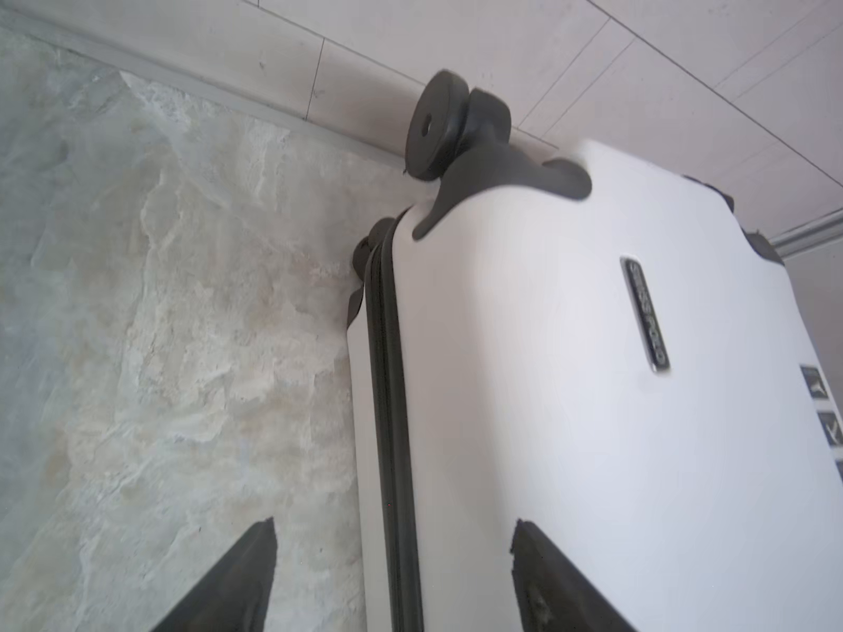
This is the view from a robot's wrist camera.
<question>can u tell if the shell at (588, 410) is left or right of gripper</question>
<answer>right</answer>
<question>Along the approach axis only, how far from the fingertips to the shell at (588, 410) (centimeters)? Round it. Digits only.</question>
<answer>6</answer>
